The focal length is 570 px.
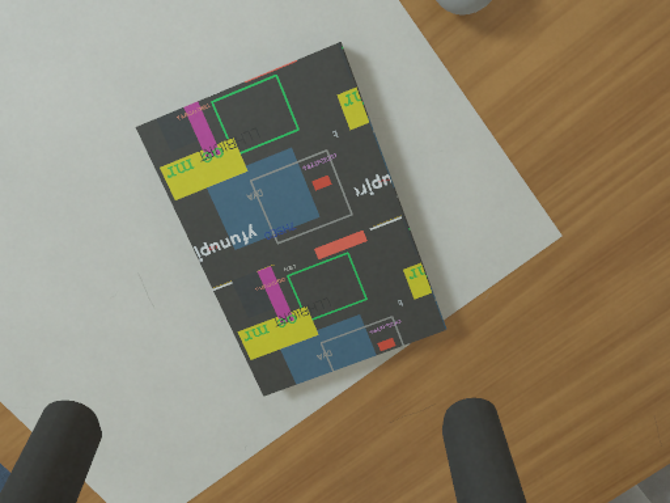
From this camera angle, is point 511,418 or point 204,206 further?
point 511,418

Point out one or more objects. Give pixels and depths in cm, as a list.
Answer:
- book (296, 220): 39.1 cm

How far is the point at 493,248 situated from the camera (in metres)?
0.418

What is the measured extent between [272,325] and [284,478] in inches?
5.70

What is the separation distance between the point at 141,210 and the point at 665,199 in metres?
0.375

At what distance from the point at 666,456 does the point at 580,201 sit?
0.760 ft

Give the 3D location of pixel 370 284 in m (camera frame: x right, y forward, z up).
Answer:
(0.025, 0.404, -0.024)

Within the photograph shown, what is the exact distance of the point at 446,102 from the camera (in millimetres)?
391

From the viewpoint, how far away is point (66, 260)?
41.7 cm

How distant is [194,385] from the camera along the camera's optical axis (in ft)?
1.458

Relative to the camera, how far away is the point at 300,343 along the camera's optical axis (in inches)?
16.36

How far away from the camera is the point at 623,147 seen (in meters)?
0.401

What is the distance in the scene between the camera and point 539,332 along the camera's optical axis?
43.7 cm

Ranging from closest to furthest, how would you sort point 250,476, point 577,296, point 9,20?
point 9,20 < point 577,296 < point 250,476

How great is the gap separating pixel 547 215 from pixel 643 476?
24.2cm

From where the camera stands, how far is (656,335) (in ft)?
1.442

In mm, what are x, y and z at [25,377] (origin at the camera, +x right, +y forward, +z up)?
(-238, 441, -97)

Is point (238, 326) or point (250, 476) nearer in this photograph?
point (238, 326)
